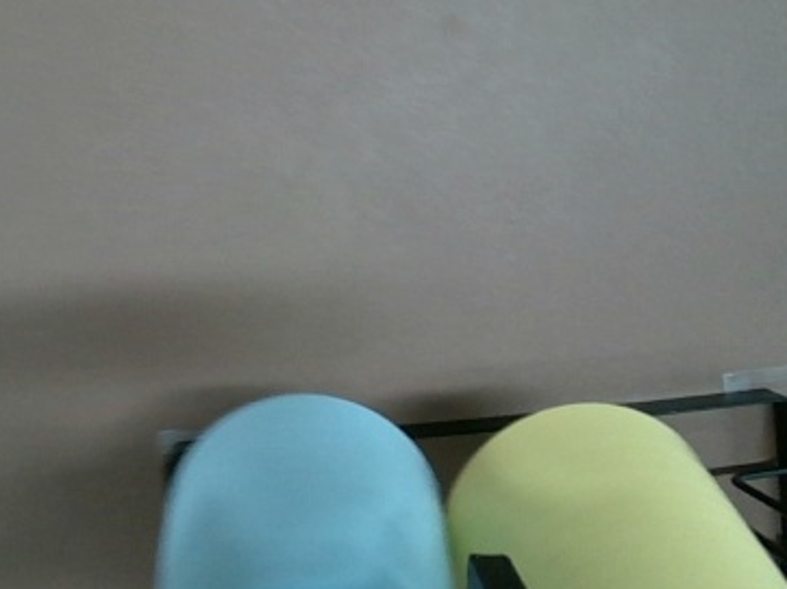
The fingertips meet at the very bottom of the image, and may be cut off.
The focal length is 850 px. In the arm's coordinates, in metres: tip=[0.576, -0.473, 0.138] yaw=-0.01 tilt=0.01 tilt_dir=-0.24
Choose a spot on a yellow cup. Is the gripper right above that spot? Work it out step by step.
Yellow cup: at (648, 559)
Going straight down, the gripper lands at: (223, 551)
Offset right in the picture: about 0.089 m
Offset up in the picture: about -0.004 m
Picture right, in the arm's axes = (cos(yaw), sin(yaw)) = (cos(-0.01), sin(-0.01)) = (1.000, -0.010)
Picture up, in the arm's axes = (-sin(yaw), cos(yaw)) = (0.010, 1.000)
Move = offset right * picture right + offset up * picture up = 0.089 * (1.000, -0.010) + (-0.004) * (0.010, 1.000) = (0.089, -0.005) m
Goal = tip + move = (0.576, -0.473) + (0.089, -0.005) = (0.665, -0.478) m
Length of the move = sqrt(0.089^2 + (-0.005)^2) = 0.089 m
Lined up (within 0.02 m)? 0.089 >= 0.02, so no
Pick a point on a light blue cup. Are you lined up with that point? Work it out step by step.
Light blue cup: at (301, 581)
Going straight down, the gripper lands at: (223, 551)
Offset right in the picture: about 0.016 m
Offset up in the picture: about -0.002 m
Picture right, in the arm's axes = (cos(yaw), sin(yaw)) = (cos(-0.01), sin(-0.01)) = (1.000, -0.010)
Picture up, in the arm's axes = (-sin(yaw), cos(yaw)) = (0.010, 1.000)
Move = offset right * picture right + offset up * picture up = 0.016 * (1.000, -0.010) + (-0.002) * (0.010, 1.000) = (0.016, -0.002) m
Goal = tip + move = (0.576, -0.473) + (0.016, -0.002) = (0.592, -0.475) m
Length of the move = sqrt(0.016^2 + (-0.002)^2) = 0.016 m
Lined up (within 0.02 m)? 0.016 < 0.02, so yes
